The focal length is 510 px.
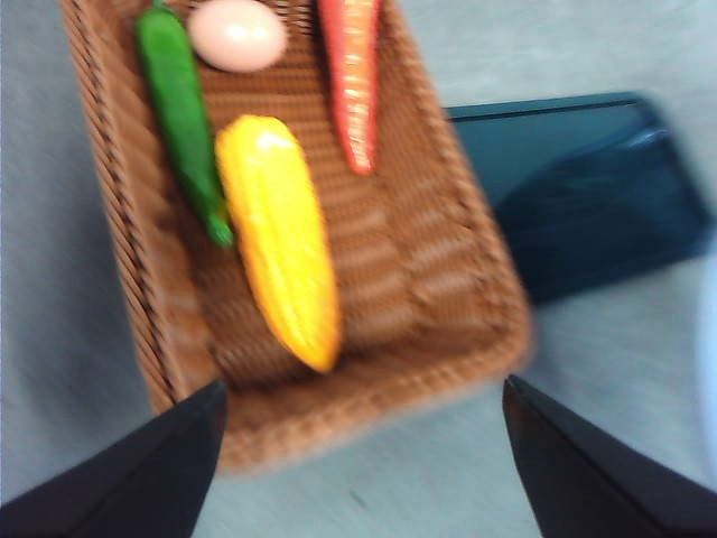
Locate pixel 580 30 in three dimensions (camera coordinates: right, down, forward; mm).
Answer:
(214, -239, 512)

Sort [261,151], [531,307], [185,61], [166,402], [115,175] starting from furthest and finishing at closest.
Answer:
[531,307], [185,61], [261,151], [115,175], [166,402]

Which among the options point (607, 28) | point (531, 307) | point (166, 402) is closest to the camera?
point (166, 402)

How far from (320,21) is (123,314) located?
24.5 cm

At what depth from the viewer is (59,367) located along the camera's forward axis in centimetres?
26.6

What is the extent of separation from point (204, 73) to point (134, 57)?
46 millimetres

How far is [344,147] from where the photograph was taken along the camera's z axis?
346 mm

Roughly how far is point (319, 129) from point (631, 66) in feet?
1.17

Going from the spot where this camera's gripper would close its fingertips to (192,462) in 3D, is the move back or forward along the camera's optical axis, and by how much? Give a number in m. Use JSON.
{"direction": "back", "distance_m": 0.021}

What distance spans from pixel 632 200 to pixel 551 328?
159 mm

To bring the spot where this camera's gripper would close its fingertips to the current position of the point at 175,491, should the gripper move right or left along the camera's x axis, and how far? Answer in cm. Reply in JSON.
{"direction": "left", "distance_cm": 3.7}

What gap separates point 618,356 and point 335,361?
0.22 metres

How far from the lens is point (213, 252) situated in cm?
30.0

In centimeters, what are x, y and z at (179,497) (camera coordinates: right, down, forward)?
(-3.6, 4.4, 9.8)

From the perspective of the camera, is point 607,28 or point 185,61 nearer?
point 185,61

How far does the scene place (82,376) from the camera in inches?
10.55

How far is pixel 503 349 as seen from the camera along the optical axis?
0.27 m

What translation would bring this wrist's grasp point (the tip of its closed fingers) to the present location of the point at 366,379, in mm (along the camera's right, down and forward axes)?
(-1, 27, 139)

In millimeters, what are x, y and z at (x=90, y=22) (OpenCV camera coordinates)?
(-144, -129, 266)

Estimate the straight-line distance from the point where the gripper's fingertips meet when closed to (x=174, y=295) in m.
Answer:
0.15

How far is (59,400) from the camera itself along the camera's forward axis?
26.1 cm

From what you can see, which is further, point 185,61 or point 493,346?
point 185,61

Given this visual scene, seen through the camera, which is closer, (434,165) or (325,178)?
(434,165)

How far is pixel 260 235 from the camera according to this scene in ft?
0.87

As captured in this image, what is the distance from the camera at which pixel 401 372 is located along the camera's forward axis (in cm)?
26.2

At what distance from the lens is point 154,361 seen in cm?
21.9

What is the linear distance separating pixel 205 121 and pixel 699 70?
53.9 cm
